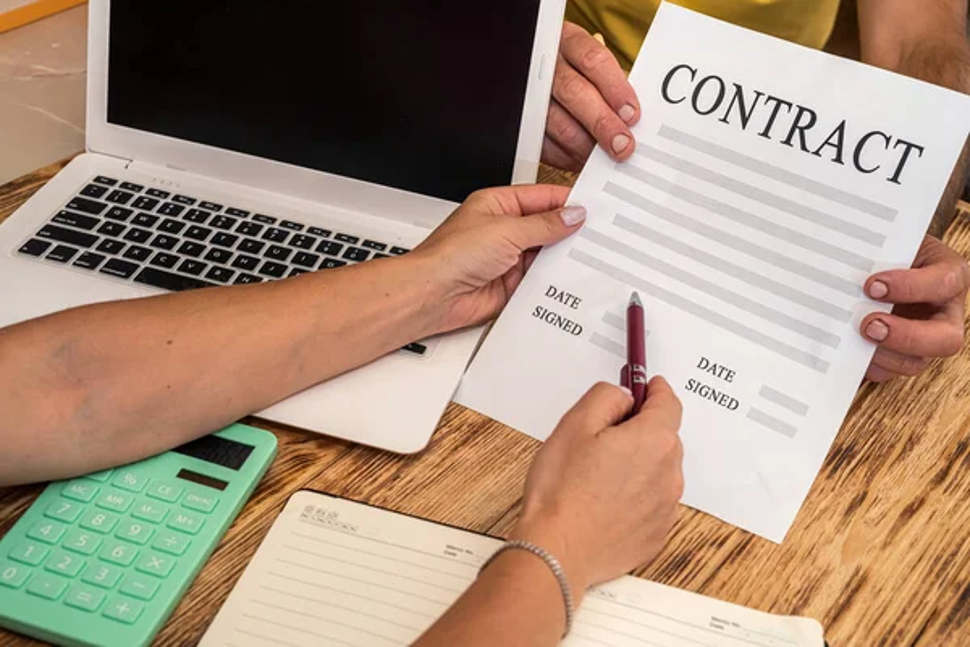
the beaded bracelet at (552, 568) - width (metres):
0.050
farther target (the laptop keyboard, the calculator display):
laptop keyboard
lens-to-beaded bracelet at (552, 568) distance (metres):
0.743
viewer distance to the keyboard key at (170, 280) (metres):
0.936
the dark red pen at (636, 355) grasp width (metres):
0.011
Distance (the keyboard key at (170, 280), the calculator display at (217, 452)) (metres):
0.154
